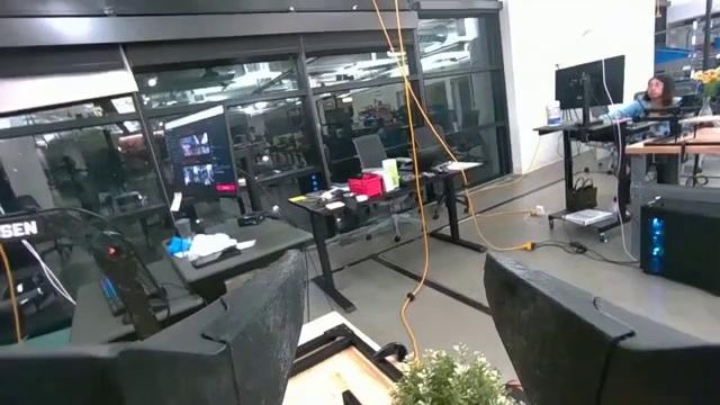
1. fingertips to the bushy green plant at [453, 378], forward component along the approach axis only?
Approx. 25.0 cm
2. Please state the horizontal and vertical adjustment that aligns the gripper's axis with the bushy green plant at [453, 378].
Right: 9.7 cm; down: 30.8 cm
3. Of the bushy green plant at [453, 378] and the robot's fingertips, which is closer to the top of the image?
The robot's fingertips
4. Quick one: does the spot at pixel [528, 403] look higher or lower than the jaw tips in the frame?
Lower
